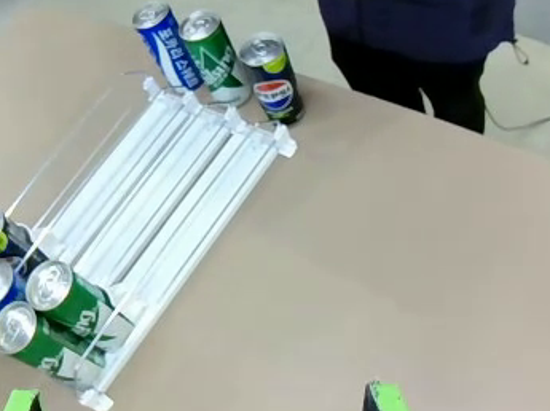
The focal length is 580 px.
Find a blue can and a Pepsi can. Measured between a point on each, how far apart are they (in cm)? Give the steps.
Blue can: at (155, 19), depth ≈ 68.4 cm
Pepsi can: at (265, 51), depth ≈ 61.3 cm
Gap across the image ≈ 14.3 cm
Depth gap = 68.4 - 61.3 = 7.1 cm
Total distance = sqrt(gap across the image^2 + depth gap^2) = sqrt(14.3^2 + 7.1^2) = 16.0 cm
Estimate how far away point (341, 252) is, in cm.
59.3
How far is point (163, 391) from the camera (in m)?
0.583
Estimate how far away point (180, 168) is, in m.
0.714
